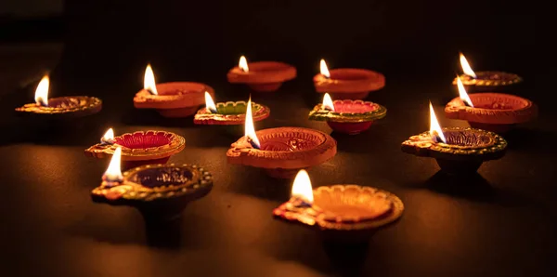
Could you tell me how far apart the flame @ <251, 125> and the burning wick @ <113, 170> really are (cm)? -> About 12.0 centimeters apart.
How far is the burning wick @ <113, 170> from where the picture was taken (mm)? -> 552 millimeters, roughly.
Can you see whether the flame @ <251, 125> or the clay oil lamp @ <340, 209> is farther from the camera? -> The flame is further away.
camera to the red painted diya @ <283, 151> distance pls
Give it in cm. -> Its depth is about 63.6 centimeters.
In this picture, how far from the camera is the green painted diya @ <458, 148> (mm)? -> Estimated at 602 millimeters.
